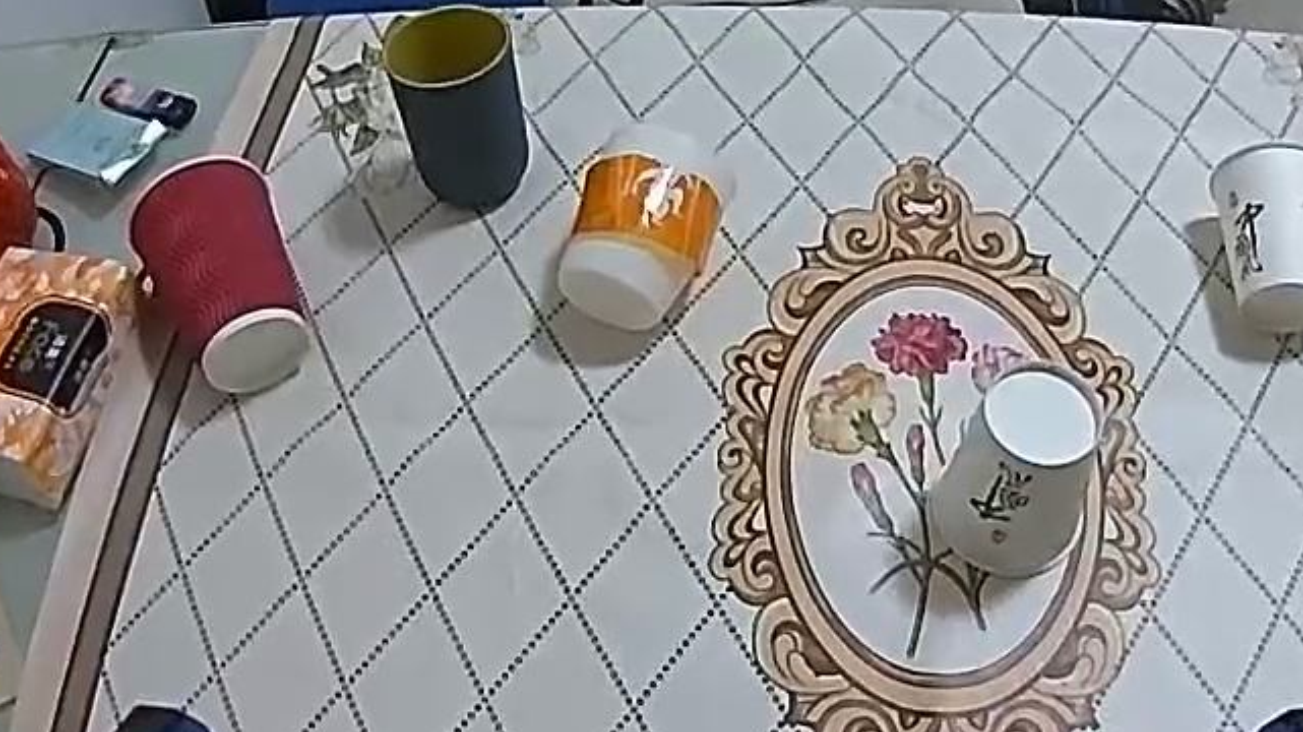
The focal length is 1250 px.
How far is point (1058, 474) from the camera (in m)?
0.513
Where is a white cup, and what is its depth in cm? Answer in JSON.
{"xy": [1277, 194], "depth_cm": 63.4}
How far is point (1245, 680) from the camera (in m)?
0.535
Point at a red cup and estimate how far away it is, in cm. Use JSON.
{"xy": [204, 230], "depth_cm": 62.4}
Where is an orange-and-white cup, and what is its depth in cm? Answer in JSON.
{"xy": [643, 230], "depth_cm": 62.4}
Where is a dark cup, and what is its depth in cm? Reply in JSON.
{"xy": [452, 55], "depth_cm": 68.0}
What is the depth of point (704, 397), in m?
0.640
